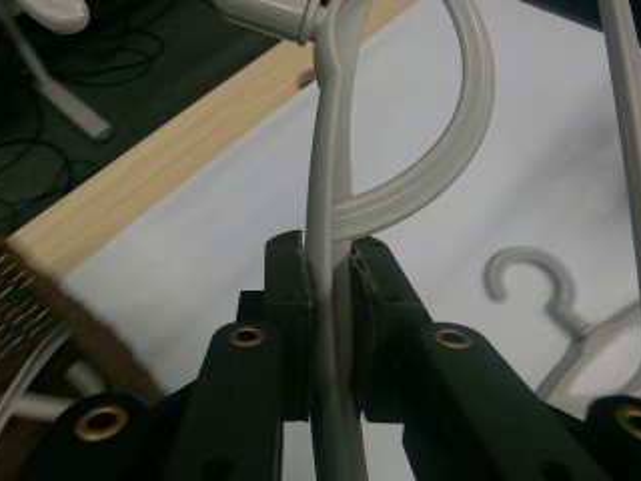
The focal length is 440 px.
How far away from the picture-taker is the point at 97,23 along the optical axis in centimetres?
165.2

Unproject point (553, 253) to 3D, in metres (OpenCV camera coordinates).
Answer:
(0.193, 0.011, 0.377)

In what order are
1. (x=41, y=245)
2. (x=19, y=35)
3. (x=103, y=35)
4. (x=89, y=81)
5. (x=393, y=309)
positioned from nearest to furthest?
1. (x=393, y=309)
2. (x=41, y=245)
3. (x=19, y=35)
4. (x=89, y=81)
5. (x=103, y=35)

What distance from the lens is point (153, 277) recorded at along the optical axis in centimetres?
36.4

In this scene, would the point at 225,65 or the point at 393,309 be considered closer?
the point at 393,309

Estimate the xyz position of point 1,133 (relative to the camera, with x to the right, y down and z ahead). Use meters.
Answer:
(-1.063, -0.357, 1.353)

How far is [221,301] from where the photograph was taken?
35.4 centimetres

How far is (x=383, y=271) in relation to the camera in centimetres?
9.0

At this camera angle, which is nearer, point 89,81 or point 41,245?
point 41,245

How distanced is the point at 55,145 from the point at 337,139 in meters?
1.509

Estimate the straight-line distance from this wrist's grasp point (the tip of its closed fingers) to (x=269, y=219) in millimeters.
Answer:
286

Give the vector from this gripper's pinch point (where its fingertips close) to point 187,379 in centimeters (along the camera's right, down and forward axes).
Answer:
(-10.1, 9.8, 20.7)

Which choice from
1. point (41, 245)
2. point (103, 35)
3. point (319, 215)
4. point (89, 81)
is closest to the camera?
point (319, 215)

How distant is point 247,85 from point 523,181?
31.9cm

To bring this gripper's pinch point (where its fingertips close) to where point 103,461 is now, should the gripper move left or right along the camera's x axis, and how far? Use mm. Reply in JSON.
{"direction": "left", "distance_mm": 26}

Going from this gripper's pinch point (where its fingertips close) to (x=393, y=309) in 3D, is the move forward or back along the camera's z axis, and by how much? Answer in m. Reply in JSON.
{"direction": "back", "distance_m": 0.035}

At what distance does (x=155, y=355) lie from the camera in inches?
13.00

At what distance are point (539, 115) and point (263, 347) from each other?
47.7 centimetres

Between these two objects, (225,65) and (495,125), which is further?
(225,65)

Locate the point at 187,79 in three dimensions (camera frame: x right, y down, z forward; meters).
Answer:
(-0.468, -0.565, 1.486)

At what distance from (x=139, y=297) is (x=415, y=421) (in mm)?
330

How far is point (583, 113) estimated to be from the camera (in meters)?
0.460

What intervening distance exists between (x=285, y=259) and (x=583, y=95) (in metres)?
0.494

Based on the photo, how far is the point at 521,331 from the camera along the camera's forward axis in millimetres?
342

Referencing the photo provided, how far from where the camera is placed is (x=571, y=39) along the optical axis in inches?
20.38

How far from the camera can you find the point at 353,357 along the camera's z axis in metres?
0.090

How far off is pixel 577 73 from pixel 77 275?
1.799 feet
